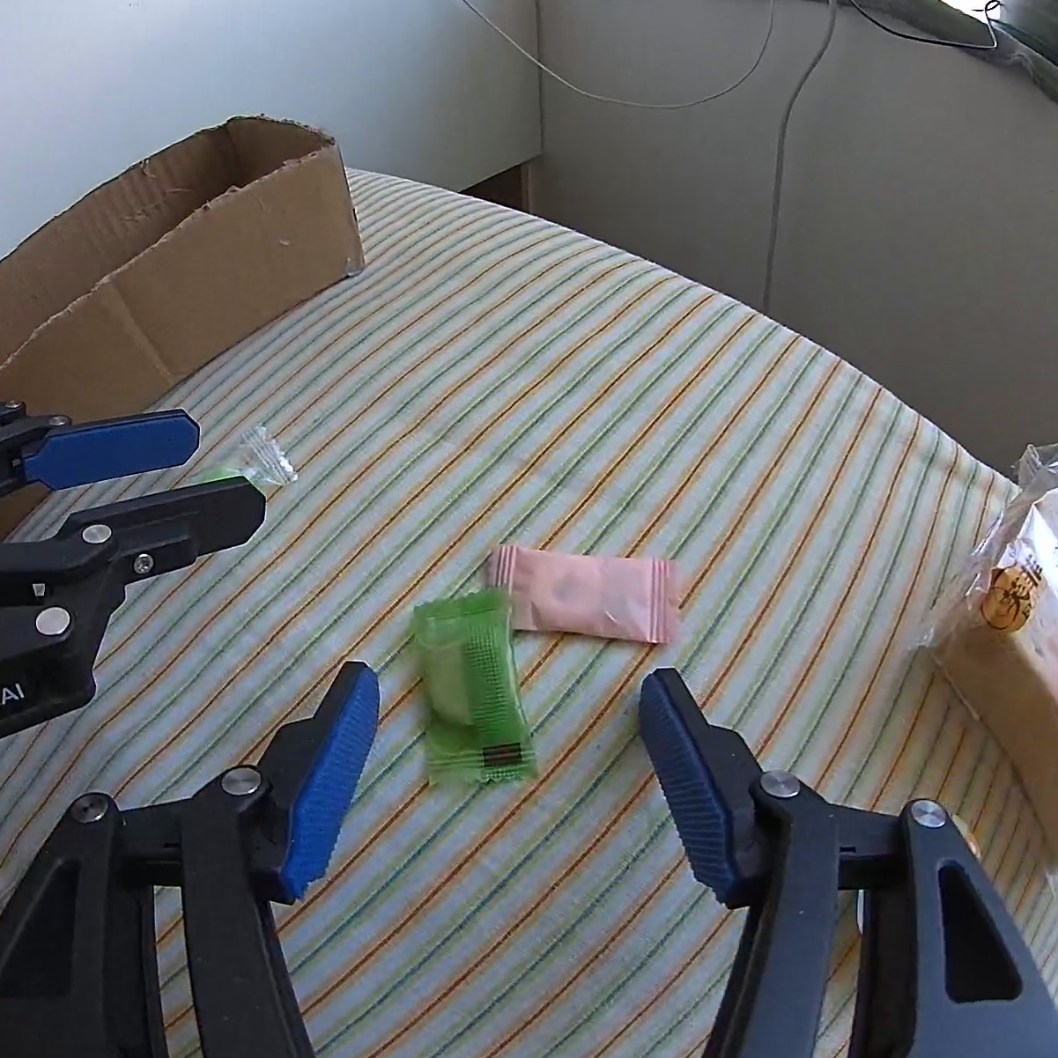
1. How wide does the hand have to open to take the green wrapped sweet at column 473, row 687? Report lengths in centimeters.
2.1 cm
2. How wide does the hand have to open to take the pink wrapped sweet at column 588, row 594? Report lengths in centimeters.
2.0 cm
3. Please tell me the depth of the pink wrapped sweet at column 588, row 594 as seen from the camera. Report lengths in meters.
0.131 m
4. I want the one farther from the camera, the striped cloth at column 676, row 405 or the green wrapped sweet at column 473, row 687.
the striped cloth
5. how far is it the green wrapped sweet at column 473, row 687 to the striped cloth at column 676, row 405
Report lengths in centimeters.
10.7 cm
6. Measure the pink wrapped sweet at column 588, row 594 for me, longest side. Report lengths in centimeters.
4.5 cm
